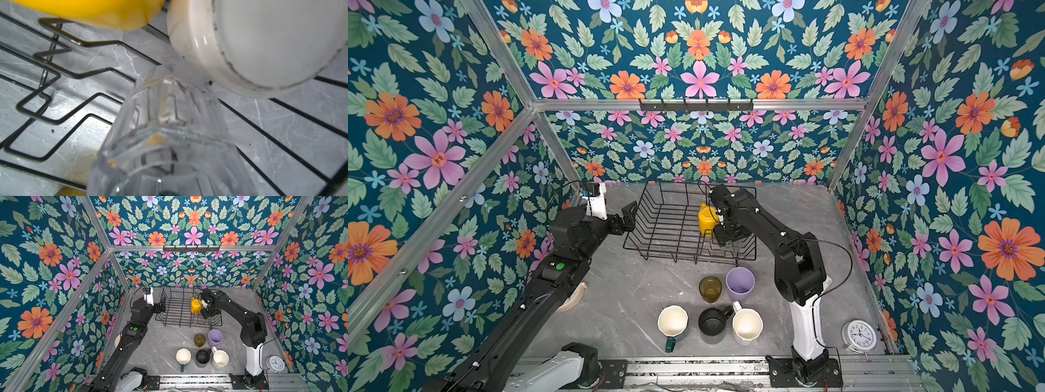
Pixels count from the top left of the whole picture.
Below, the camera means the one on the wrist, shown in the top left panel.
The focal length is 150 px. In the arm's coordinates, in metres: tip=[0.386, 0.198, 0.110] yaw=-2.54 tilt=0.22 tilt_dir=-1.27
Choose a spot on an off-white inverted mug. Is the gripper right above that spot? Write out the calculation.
Off-white inverted mug: at (269, 26)
Going straight down, the gripper lands at: (162, 112)
Gap right in the picture ≈ 0.038 m
Gap up in the picture ≈ 0.080 m
Picture right, in the arm's axes = (cos(yaw), sin(yaw)) = (cos(-2.54), sin(-2.54)) = (-0.824, -0.566)
Picture up, in the arm's axes = (-sin(yaw), cos(yaw)) = (0.566, -0.824)
Move = gap right * picture right + gap up * picture up = 0.038 * (-0.824, -0.566) + 0.080 * (0.566, -0.824) = (0.014, -0.087) m
Goal = tip + move = (0.386, 0.198) + (0.014, -0.087) = (0.400, 0.111) m
Distance to move = sqrt(0.014^2 + (-0.087)^2) = 0.088 m
Lined up (within 0.02 m)? 0.088 >= 0.02, so no
